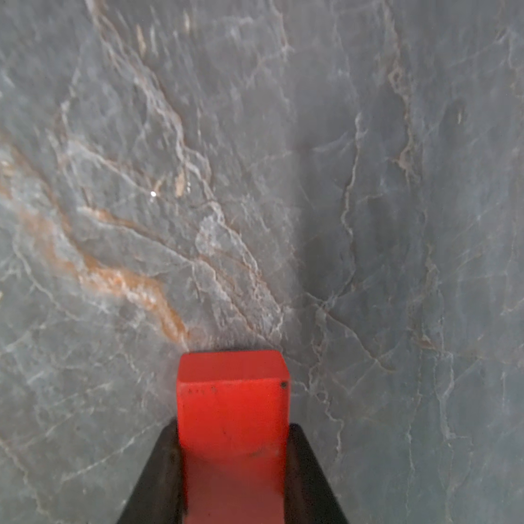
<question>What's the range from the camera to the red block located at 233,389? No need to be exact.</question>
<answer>~80 millimetres.</answer>
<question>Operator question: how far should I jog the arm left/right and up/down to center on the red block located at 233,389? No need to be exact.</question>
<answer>Left 1 millimetre, up 27 millimetres.</answer>
